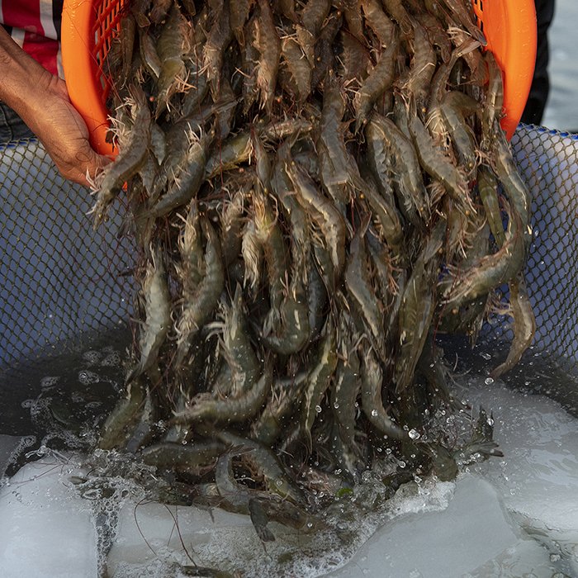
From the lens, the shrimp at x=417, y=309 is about 70.4 centimetres away.
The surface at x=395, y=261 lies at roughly 71.5 centimetres from the camera.
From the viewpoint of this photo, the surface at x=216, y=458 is 73.7 centimetres away.
